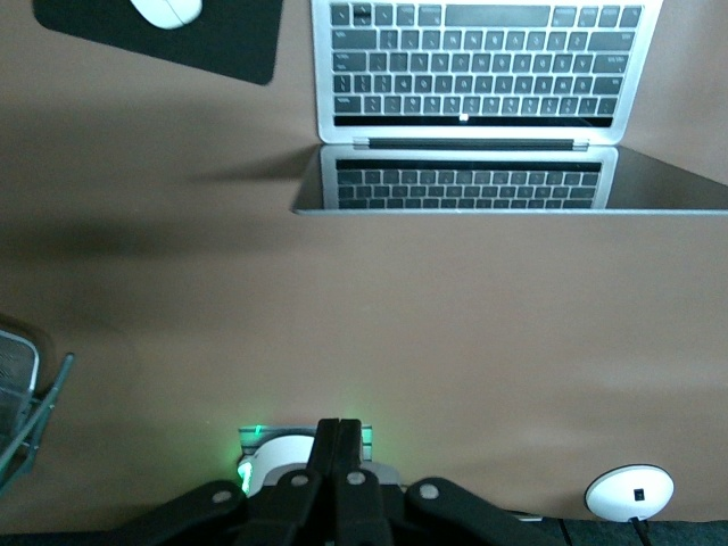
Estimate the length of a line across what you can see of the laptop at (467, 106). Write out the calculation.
Physical size ≈ 30.3 cm
Opposite edges: (317, 106), (631, 106)
Apparent size = 631 - 317 = 314 px
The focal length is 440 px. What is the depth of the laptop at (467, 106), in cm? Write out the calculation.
Distance = focal length * physical size / apparent size = 440 * 30.3 / 314 = 42.5 cm
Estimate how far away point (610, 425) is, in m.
0.653
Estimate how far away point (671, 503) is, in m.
0.755
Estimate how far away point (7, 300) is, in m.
0.523
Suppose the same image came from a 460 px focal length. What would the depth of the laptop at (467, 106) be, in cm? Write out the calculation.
Distance = focal length * physical size / apparent size = 460 * 30.3 / 314 = 44.4 cm
